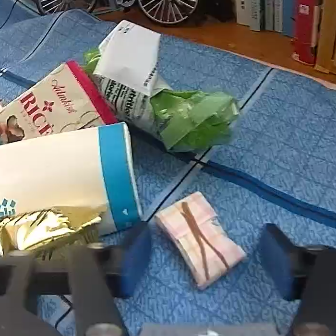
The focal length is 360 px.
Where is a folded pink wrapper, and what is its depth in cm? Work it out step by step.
Position in the image: (200, 244)
Endpoints: (179, 251), (219, 223)
Apparent size = √((219 − 179)² + (251 − 223)²) = 49 px
Real size ≈ 2.2 cm
Depth = focal length × real size ÷ apparent size = 360 × 2.2 ÷ 49 = 16.2 cm
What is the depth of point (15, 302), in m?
0.060
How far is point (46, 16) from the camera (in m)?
0.320
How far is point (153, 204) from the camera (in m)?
0.184
